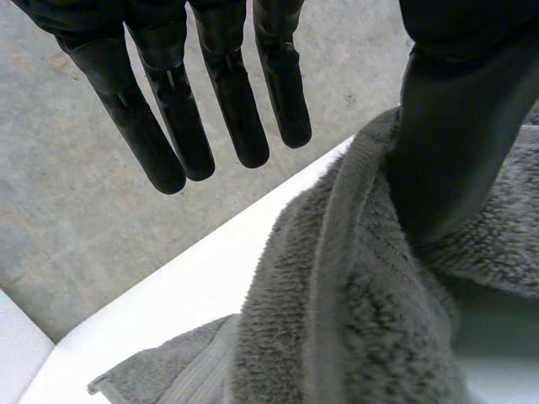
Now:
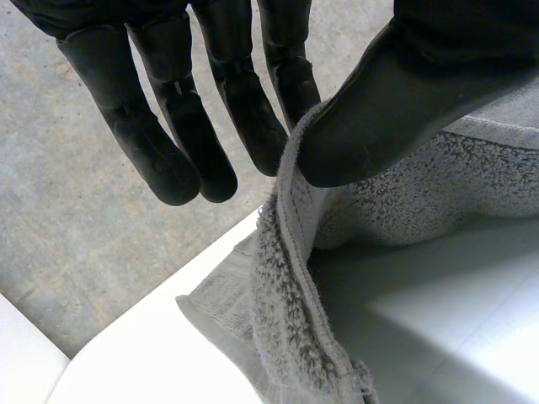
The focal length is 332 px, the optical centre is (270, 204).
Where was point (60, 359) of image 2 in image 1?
[45, 344]
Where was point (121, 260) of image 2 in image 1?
[109, 252]
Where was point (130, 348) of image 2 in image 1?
[113, 339]
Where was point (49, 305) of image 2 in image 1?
[37, 292]
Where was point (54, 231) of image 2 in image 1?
[45, 220]
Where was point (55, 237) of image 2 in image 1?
[45, 227]
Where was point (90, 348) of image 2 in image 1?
[75, 335]
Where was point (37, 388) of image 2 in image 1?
[22, 371]
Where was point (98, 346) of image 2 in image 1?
[83, 334]
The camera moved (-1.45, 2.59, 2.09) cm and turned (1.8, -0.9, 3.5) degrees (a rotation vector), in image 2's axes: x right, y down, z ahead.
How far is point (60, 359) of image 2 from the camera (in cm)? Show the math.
Match in image 1: (45, 344)
Lens distortion: small
With the camera's turn undone = (45, 344) rotated by (-1.8, 0.9, -3.5) degrees = (59, 368)
Parallax in y = 368 - 359 = 9 px, too small to triangulate
Depth ≈ 56.7 cm
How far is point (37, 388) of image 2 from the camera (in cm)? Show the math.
Match in image 1: (22, 371)
Lens distortion: small
With the camera's turn undone = (22, 371) rotated by (-1.8, 0.9, -3.5) degrees = (37, 397)
Parallax in y = 397 - 388 = 9 px, too small to triangulate
Depth ≈ 48.0 cm
